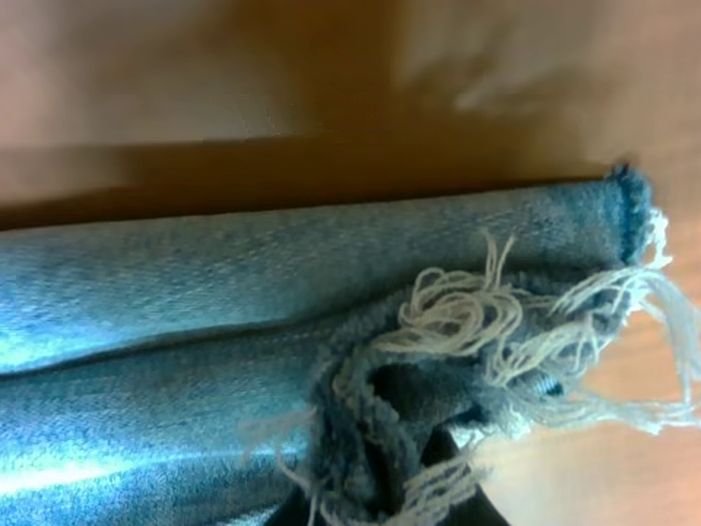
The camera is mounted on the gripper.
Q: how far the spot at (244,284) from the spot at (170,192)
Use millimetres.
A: ~21 mm
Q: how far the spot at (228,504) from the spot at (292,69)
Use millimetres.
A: ~100 mm
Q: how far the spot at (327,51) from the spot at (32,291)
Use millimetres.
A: ~65 mm
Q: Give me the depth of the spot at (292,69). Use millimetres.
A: The depth is 63 mm.
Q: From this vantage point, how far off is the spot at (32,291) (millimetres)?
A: 85 mm or so.
